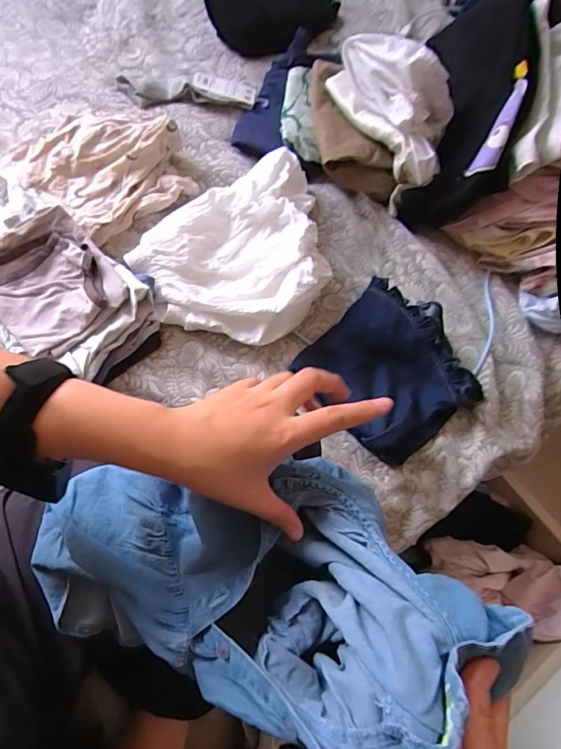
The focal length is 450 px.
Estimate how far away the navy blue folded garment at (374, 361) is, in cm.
59.5
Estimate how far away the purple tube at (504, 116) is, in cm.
57.7
